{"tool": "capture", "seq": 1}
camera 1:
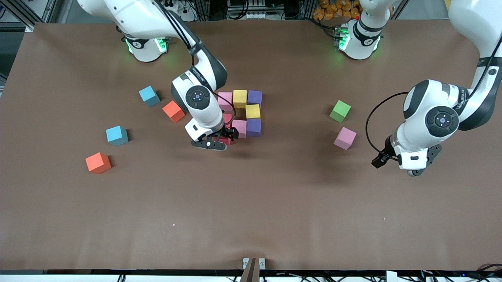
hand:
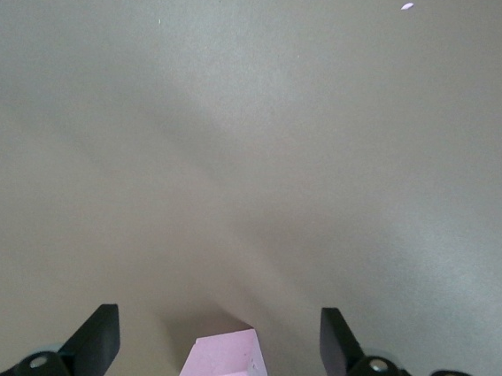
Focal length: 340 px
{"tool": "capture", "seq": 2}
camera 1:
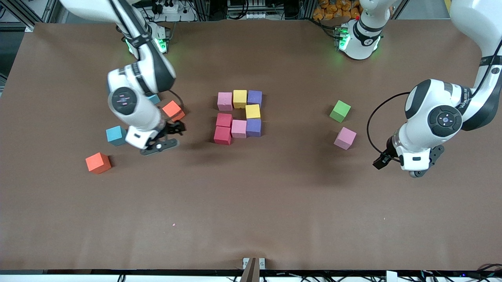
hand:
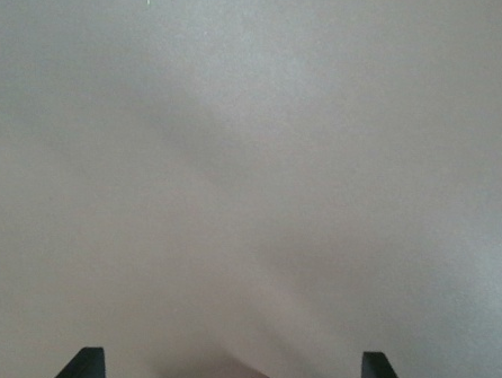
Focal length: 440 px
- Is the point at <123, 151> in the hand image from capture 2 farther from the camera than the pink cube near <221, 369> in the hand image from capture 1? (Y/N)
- Y
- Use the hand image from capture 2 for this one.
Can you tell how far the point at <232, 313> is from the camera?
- roughly 33.3 cm
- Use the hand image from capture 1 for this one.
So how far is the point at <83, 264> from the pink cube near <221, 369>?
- roughly 17.3 cm
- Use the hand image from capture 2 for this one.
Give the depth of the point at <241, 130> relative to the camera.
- roughly 32.1 cm
